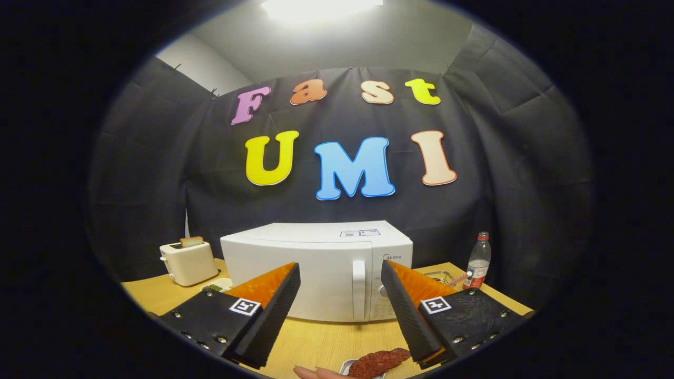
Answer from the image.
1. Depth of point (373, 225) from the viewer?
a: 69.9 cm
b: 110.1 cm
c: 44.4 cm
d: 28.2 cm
c
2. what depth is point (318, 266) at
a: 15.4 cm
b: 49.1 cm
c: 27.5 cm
c
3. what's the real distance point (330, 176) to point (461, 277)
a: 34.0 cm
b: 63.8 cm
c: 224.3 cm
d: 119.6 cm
b
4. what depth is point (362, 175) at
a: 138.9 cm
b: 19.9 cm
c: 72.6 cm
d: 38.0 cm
c
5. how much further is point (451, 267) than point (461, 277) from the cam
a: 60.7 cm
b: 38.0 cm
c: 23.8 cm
c
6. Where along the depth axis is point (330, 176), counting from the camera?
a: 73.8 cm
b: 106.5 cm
a
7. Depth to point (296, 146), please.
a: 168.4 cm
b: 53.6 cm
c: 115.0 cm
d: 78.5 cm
d
